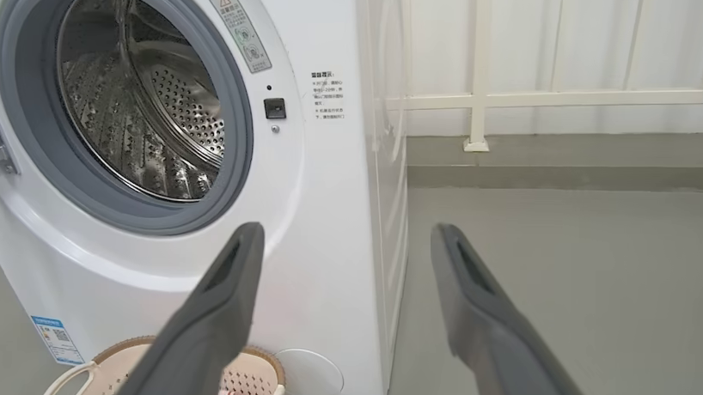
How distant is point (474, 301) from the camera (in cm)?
8.2

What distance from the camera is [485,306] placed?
8.1 centimetres

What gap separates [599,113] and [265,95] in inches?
51.87

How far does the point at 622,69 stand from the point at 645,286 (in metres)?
0.735

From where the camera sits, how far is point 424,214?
3.843ft

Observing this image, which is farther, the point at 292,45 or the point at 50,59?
the point at 50,59

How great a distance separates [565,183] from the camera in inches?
48.33

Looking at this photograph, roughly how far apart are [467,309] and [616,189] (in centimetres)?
133.3

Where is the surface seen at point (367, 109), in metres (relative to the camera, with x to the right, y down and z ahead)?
(0.014, -0.088, 0.424)

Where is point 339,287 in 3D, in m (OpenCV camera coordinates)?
(-0.017, 0.111, 0.517)

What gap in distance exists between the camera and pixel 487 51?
4.035ft

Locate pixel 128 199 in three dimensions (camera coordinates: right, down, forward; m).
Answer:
(-0.330, 0.003, 0.600)

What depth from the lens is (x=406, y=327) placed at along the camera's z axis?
795 mm

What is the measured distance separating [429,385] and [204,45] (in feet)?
1.943

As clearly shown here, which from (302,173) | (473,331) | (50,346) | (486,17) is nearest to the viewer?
(473,331)

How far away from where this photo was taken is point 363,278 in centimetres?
50.5

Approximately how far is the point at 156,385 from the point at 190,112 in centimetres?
89.9

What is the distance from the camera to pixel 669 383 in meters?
0.649

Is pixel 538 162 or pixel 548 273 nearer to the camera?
pixel 548 273

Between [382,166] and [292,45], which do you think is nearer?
[292,45]

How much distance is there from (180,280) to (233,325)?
556mm

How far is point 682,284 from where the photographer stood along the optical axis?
844 millimetres

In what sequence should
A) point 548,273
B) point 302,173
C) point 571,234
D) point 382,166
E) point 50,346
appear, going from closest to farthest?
point 302,173
point 382,166
point 50,346
point 548,273
point 571,234
